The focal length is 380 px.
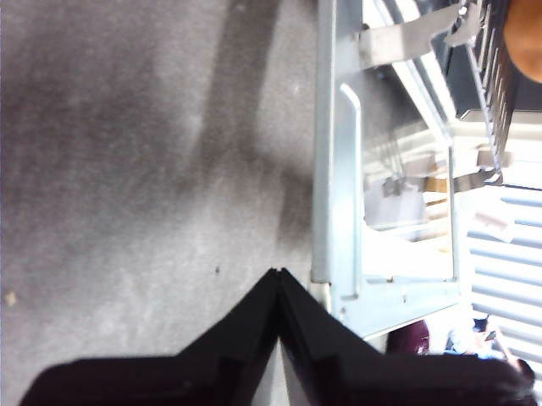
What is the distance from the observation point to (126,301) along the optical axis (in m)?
0.147

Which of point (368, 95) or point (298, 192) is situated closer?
point (298, 192)

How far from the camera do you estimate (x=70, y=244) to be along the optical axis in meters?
0.127

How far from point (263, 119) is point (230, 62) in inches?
1.42

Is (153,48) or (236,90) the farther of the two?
(236,90)

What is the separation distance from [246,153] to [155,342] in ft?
0.317

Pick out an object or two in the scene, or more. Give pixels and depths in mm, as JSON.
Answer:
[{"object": "oven door", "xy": [339, 280], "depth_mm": 134}, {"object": "worktop", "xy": [128, 187], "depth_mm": 141}]

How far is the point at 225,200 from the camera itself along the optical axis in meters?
0.186

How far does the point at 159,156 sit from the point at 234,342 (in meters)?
0.090

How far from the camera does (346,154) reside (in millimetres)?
143

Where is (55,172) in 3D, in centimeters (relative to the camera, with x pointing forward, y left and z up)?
(12.0, 6.9, 1.0)

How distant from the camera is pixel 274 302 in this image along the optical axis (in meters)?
0.108

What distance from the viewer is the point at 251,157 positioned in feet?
0.649

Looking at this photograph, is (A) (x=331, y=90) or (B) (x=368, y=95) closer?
(A) (x=331, y=90)

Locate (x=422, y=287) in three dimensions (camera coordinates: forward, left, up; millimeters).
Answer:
(258, -97, -56)

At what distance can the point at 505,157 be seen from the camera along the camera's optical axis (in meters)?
0.379

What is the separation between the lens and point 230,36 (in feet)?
0.571

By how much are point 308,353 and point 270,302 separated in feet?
0.091
